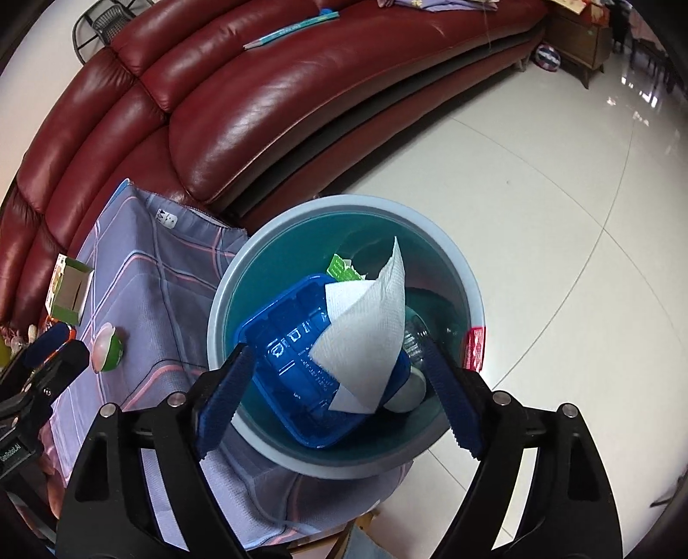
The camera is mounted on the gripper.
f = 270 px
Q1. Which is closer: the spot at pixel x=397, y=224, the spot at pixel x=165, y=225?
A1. the spot at pixel x=397, y=224

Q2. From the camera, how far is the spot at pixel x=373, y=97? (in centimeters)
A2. 51.1 cm

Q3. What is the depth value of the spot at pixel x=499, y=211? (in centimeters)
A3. 60.9 cm

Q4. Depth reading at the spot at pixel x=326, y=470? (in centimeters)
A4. 15.4 cm

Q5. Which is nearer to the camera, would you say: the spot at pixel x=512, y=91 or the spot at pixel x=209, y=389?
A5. the spot at pixel x=209, y=389

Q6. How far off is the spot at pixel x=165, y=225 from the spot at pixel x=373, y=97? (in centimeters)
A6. 52.1 cm

